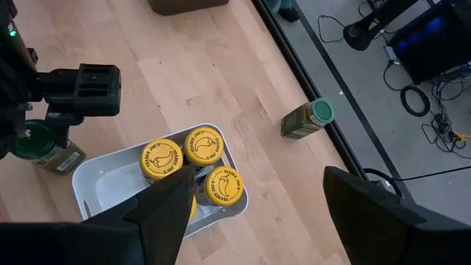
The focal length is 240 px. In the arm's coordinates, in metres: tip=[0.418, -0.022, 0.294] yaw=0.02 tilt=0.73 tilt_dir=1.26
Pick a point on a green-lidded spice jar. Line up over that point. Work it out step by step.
Green-lidded spice jar: at (307, 118)
Where the gripper would land: (191, 202)
Error right in the picture: about 0.178 m
Error up in the picture: about 0.135 m
Picture right, in the arm's axes = (cos(yaw), sin(yaw)) = (cos(0.02), sin(0.02)) = (1.000, 0.020)
Picture up, in the arm's axes = (-sin(yaw), cos(yaw)) = (-0.020, 1.000)
Move = error right * picture right + error up * picture up = 0.178 * (1.000, 0.020) + 0.135 * (-0.020, 1.000) = (0.175, 0.139) m
New position = tip + move = (0.418, -0.022) + (0.175, 0.139) = (0.593, 0.117) m
Length of the move = sqrt(0.175^2 + 0.139^2) = 0.223 m
Already lined up (within 0.02 m)? 0.223 >= 0.02, so no
